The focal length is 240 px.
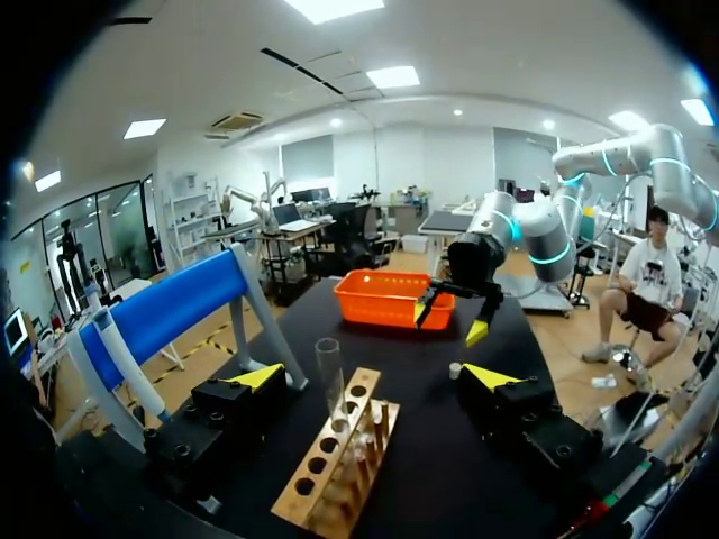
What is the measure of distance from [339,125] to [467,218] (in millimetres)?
3564

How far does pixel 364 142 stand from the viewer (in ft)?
15.203

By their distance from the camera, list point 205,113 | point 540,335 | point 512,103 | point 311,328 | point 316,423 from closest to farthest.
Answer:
1. point 316,423
2. point 311,328
3. point 540,335
4. point 205,113
5. point 512,103

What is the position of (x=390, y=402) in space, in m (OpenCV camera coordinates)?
(0.031, 0.205, 0.367)

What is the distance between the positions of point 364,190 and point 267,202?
84.04 inches

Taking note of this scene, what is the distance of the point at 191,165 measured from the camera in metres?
3.252

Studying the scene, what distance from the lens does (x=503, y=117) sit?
3.081 m

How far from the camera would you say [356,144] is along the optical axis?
469.5 centimetres

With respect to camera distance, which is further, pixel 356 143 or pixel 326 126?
pixel 356 143

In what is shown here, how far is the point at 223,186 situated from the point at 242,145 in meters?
1.075

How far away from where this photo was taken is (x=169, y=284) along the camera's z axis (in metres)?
0.209

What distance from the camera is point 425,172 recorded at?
4.545 m

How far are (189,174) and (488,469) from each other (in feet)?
17.135

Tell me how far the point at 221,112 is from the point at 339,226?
2769 mm

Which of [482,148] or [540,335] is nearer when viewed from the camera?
[540,335]

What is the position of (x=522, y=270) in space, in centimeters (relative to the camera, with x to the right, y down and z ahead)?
(210.3, -15.9, 285.1)

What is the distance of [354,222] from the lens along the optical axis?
2.274 meters

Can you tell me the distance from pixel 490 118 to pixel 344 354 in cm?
485.6

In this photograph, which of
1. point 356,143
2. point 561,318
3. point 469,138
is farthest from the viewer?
point 356,143

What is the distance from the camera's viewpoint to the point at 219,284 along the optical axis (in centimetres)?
28.2

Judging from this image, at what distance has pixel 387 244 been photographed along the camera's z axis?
7.118 feet

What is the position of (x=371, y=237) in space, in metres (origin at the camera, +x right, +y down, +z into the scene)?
(-0.005, -0.472, 2.541)

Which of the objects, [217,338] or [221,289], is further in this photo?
[217,338]
